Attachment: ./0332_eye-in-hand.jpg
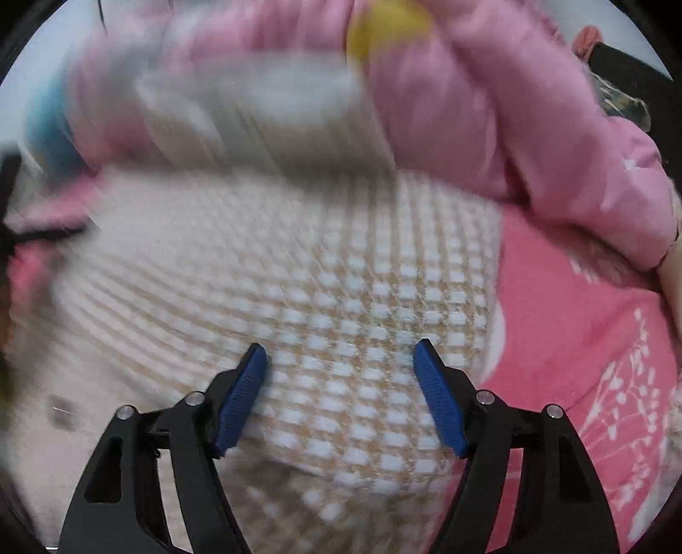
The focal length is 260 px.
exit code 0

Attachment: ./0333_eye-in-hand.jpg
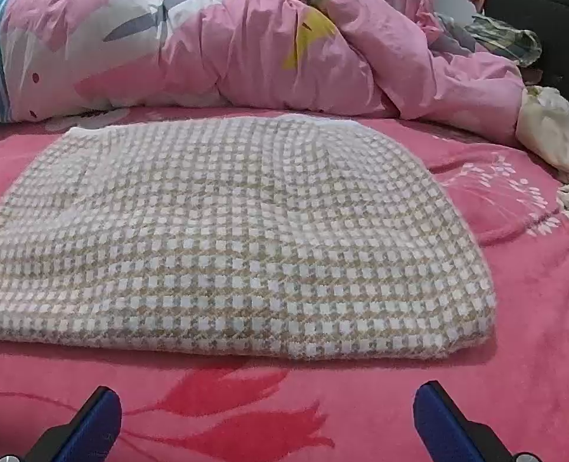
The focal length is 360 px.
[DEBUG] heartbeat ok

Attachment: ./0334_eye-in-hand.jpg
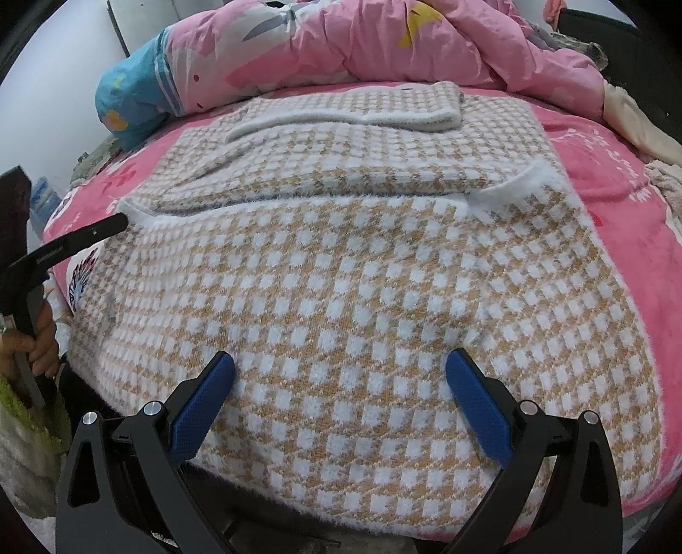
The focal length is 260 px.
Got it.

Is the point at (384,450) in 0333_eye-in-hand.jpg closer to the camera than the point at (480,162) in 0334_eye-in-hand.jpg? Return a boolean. False
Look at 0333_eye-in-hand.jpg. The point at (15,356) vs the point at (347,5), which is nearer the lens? The point at (15,356)
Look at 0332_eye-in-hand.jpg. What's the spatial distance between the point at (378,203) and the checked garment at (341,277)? Around 65 millimeters
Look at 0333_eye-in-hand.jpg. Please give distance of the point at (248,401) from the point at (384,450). Around 92 millimeters
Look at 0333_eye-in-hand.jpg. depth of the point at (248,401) Around 210 millimeters
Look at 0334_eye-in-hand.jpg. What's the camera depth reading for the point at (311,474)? Around 87 millimeters
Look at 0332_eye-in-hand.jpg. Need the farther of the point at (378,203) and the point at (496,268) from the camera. The point at (378,203)
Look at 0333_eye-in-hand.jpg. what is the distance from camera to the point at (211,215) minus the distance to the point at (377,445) Around 92 millimeters
